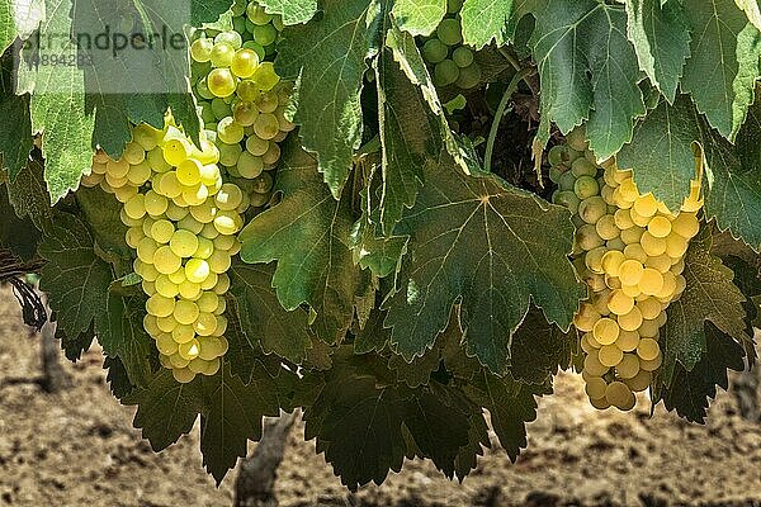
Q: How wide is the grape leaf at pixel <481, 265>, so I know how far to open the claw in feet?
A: 0.5 feet
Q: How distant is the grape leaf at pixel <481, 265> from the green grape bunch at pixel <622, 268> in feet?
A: 0.3 feet
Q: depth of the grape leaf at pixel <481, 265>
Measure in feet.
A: 4.3 feet
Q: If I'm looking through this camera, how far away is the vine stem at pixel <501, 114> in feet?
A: 4.5 feet
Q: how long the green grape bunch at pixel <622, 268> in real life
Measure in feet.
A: 0.6 feet
